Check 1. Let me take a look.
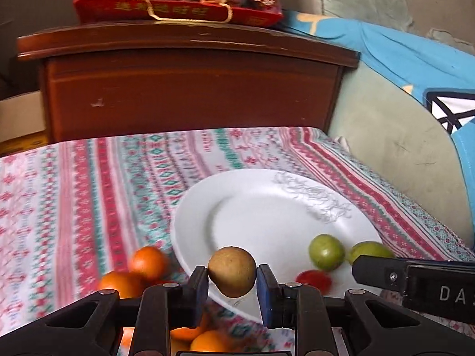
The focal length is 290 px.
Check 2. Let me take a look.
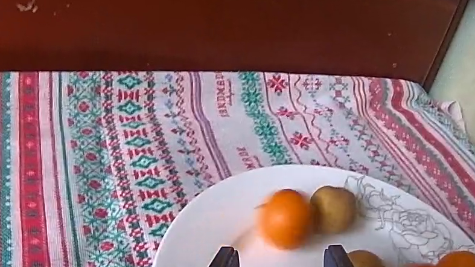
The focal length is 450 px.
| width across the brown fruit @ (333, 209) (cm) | 2.5 |
